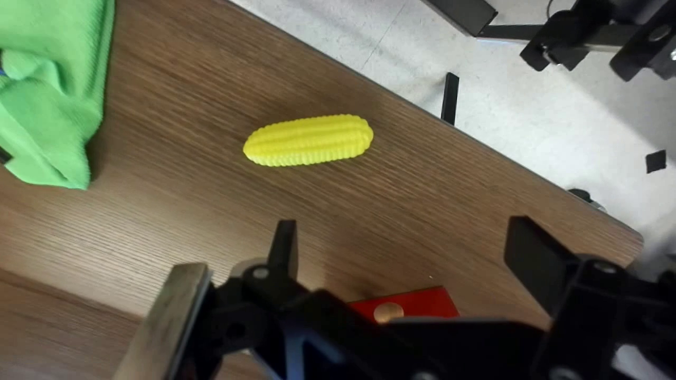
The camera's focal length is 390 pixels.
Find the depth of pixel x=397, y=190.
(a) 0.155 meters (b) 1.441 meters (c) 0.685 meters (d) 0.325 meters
(d) 0.325 meters
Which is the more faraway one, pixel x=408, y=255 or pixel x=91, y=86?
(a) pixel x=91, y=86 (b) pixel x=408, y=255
(b) pixel x=408, y=255
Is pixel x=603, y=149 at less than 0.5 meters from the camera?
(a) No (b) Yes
(a) No
